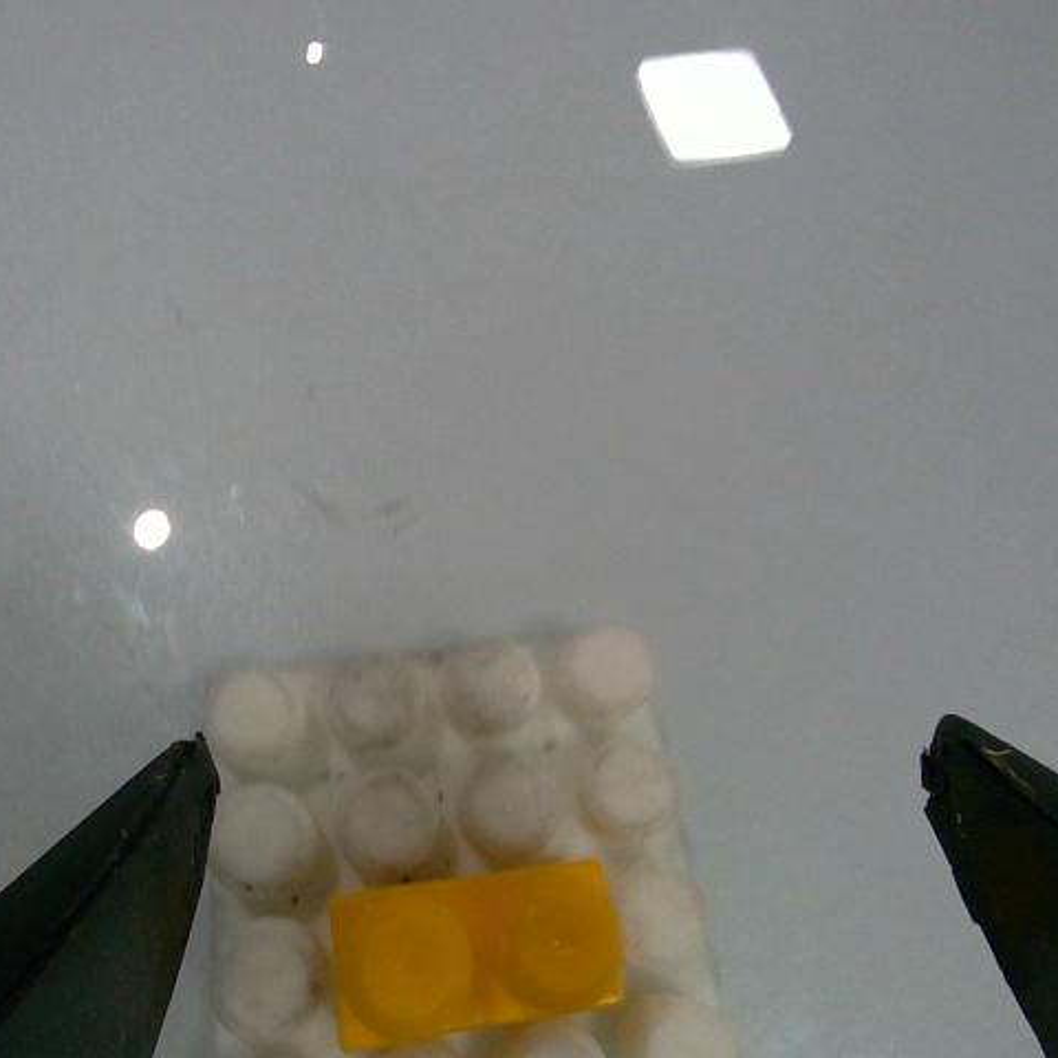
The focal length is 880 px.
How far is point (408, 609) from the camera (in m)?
0.26
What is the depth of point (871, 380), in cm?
31.2
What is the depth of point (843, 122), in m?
0.37
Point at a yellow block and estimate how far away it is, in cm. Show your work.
Pixel: (508, 946)
Endpoints: (337, 973), (621, 934)
Size in pixels = sqrt((621 - 337)**2 + (973 - 934)**2) = 287 px
True size ~ 5.7 cm
Distance from the camera = focal length * true size / size in pixels = 880 * 5.7 / 287 = 17.5 cm
